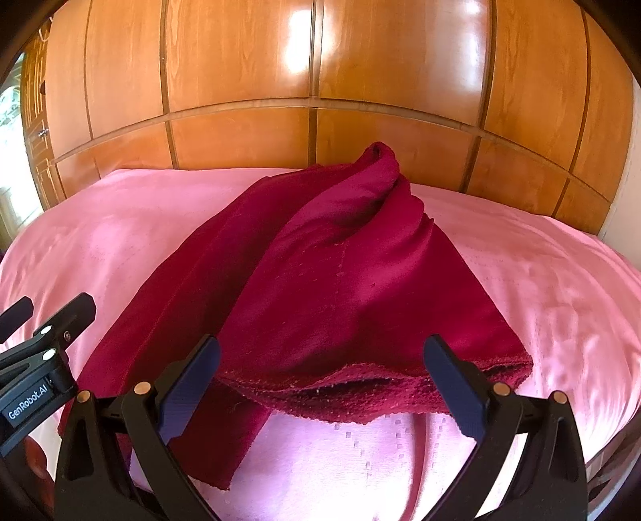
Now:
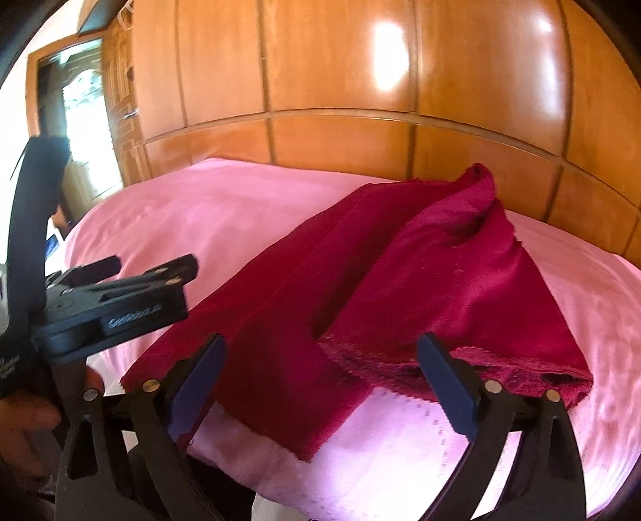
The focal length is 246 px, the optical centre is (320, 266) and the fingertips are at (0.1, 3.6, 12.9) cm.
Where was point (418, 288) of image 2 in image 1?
[295, 299]
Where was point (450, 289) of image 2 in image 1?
[331, 296]
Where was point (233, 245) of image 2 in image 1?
[130, 268]
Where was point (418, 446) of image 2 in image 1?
[335, 461]
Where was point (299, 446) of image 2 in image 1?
[213, 475]
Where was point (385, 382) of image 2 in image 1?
[277, 405]
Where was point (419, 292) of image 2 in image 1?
[296, 304]
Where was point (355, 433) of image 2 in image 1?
[264, 456]
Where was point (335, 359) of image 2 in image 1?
[226, 384]
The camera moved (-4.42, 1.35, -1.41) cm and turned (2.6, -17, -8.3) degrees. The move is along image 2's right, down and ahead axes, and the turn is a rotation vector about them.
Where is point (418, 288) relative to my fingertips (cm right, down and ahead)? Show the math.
Match in image 1: (295, 299)
Lens distortion: too large to triangulate
Depth ~ 16.6 cm
Right of the camera ~ 7.0 cm
Down from the camera ~ 1.6 cm
Offset = (right, down, depth) - fingertips = (7.0, 1.6, 16.6) - (0.1, 3.6, 12.9) = (6.9, -2.0, 3.7) cm
Is that point where the fingertips would close? no
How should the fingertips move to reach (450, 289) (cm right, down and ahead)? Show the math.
Match in image 1: (331, 296)
Lens distortion: too large to triangulate
Depth ~ 15.4 cm
Right of the camera ~ 9.0 cm
Down from the camera ~ 1.6 cm
Offset = (right, down, depth) - fingertips = (9.0, 1.6, 15.4) - (0.1, 3.6, 12.9) = (8.9, -2.0, 2.5) cm
Is that point where the fingertips would close? no
